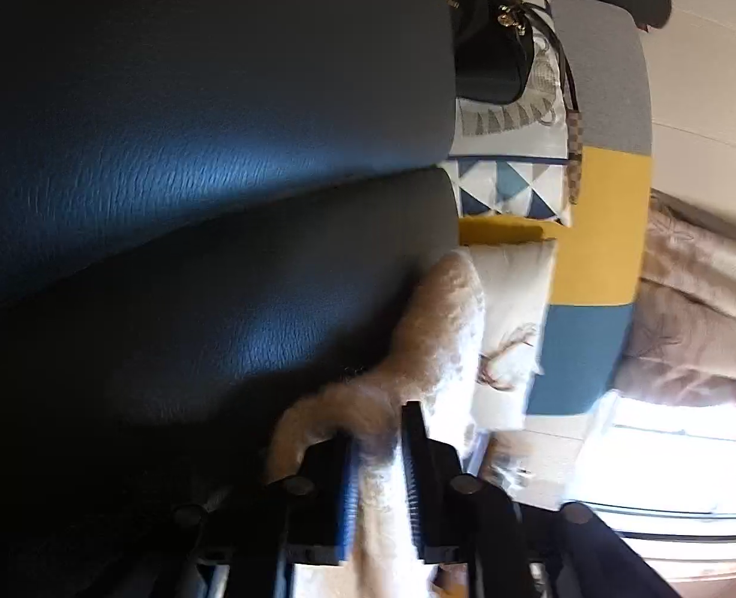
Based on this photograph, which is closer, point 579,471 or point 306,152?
point 306,152

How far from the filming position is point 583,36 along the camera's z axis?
1.628 ft

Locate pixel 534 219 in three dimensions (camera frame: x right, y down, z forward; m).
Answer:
(0.325, -0.158, 0.665)

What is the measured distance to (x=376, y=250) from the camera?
16.4 cm

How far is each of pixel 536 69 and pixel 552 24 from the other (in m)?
0.117

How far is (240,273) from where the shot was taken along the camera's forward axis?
9.8cm

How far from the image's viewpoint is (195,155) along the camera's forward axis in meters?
0.078

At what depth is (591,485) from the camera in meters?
1.241

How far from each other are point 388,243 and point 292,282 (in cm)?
6.9

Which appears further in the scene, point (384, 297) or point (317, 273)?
point (384, 297)

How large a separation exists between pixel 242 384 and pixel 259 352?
0.035ft

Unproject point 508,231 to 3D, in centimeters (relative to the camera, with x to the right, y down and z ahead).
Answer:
(27.2, -13.4, 68.1)

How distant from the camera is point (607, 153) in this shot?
23.22 inches

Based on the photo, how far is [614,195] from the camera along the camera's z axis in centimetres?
62.5

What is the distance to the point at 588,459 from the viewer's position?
3.899ft

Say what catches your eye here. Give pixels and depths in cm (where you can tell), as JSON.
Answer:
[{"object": "black handbag", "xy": [493, 51], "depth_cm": 41.4}, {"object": "dark leather", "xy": [173, 189], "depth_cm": 7.5}, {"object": "patchwork sofa", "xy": [604, 255], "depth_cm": 68.1}, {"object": "bright window", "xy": [700, 459]}]

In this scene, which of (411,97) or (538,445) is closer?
(411,97)

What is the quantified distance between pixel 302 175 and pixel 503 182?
534 mm
